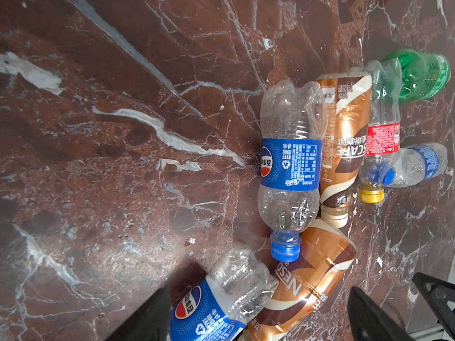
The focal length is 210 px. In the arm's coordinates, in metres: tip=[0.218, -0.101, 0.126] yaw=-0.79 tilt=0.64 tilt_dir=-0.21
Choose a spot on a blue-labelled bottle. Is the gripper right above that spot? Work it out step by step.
Blue-labelled bottle: pixel (206, 315)
Spot straight below the gripper: (187, 224)
Gap right in the image ≈ 0.001 m
Gap up in the image ≈ -0.057 m
Image right, in the arm's axes = (cos(yaw), sin(yaw)) = (cos(-0.79), sin(-0.79)) = (0.704, -0.710)
Image up, in the arm's axes = (-sin(yaw), cos(yaw)) = (0.710, 0.704)
Move = gap right × image right + gap up × image up = 0.001 × (0.704, -0.710) + (-0.057) × (0.710, 0.704) = (-0.040, -0.041) m
Target = tip + move = (0.218, -0.101) + (-0.040, -0.041) = (0.178, -0.142) m
Distance to move = √((-0.040)² + (-0.041)²) = 0.057 m
Lined up (within 0.02 m)? 0.057 ≥ 0.02, so no
